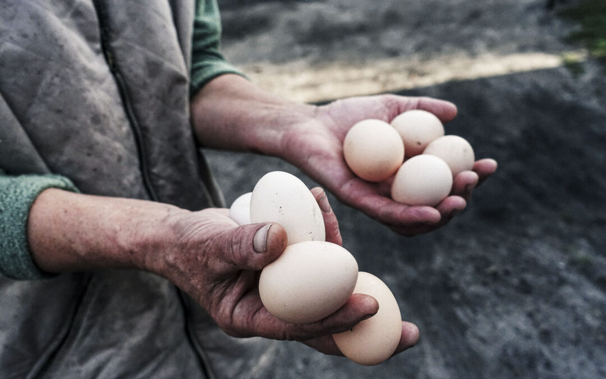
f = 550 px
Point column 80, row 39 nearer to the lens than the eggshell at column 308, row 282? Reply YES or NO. NO
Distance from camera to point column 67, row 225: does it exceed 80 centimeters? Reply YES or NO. NO
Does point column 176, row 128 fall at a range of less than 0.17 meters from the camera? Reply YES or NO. NO
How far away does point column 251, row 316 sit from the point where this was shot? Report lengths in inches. Looks like 12.4 inches.
